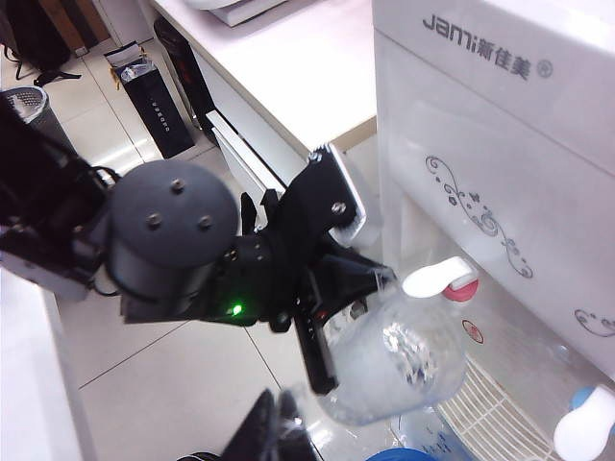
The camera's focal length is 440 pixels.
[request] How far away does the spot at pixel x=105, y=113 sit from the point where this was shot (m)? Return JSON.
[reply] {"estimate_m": 1.903}
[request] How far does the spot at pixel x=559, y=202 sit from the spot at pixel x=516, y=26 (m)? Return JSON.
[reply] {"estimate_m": 0.073}
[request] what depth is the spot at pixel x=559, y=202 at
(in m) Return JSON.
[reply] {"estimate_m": 0.185}
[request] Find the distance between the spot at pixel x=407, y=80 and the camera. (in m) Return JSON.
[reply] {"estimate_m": 0.235}
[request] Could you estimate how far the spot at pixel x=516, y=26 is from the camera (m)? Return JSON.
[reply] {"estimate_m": 0.161}
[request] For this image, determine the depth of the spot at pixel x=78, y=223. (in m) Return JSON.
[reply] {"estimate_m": 0.235}
